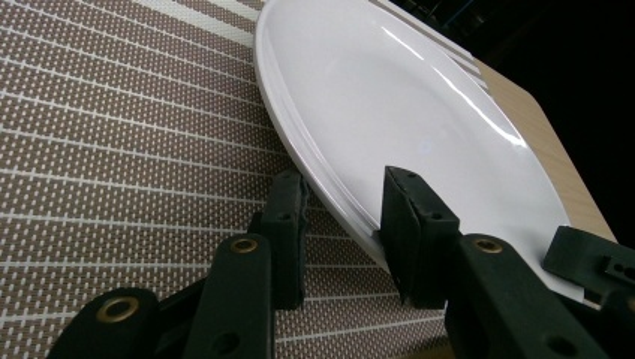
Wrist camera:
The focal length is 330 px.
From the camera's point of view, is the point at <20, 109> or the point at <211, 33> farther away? point at <211, 33>
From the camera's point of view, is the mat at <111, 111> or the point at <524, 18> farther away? point at <524, 18>
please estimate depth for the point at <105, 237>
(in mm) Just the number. 97
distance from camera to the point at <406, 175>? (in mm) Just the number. 91
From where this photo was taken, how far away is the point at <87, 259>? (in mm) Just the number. 92
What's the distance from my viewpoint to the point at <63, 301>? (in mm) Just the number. 85
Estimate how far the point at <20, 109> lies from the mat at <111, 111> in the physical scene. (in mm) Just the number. 24
